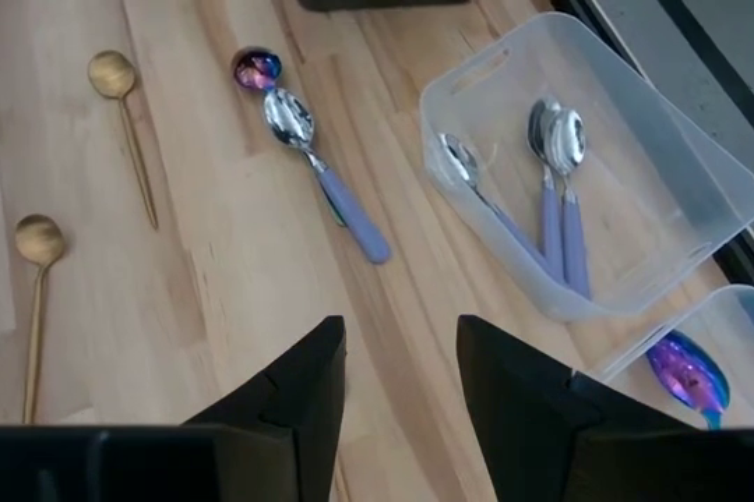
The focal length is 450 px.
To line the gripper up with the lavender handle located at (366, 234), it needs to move one centimetre to the left.
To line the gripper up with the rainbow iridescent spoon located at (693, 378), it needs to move twenty-one centimetres to the right.
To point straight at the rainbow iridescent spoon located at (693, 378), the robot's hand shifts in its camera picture down.
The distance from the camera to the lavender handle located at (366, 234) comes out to thirty-five centimetres.
